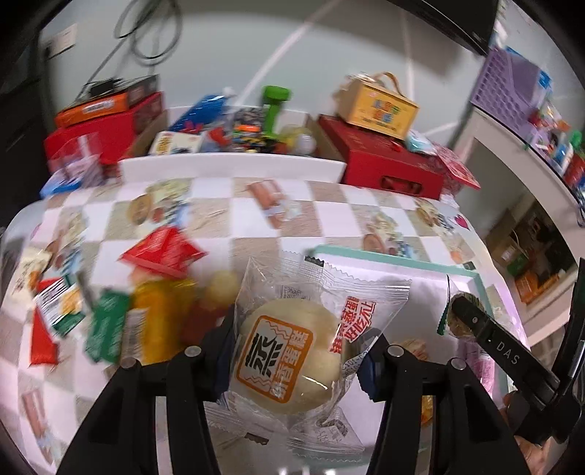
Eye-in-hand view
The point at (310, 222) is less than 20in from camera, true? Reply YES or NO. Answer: YES.
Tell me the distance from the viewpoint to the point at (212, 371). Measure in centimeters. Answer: 6.9cm from the camera.
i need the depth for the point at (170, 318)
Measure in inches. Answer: 6.5in from the camera.
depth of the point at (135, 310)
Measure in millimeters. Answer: 159mm from the camera.
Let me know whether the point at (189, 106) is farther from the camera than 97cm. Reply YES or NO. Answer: NO.
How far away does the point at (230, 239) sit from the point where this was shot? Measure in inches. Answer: Around 10.7in.
